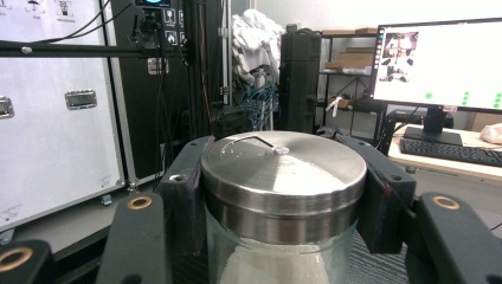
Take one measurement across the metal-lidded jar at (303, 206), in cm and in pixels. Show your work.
Actual span ≈ 4.3 cm
Endpoints: (207, 208), (356, 206)
Apparent span = sqrt((356 - 207)^2 + (208 - 206)^2) = 149 px
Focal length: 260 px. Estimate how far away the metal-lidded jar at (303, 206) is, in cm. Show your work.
Depth = focal length * actual span / apparent span = 260 * 4.3 / 149 = 7.5 cm
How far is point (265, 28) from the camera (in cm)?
259.8
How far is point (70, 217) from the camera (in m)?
1.620
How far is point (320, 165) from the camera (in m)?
0.079
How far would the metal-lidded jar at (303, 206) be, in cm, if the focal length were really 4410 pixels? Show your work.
Depth = focal length * actual span / apparent span = 4410 * 4.3 / 149 = 127.3 cm
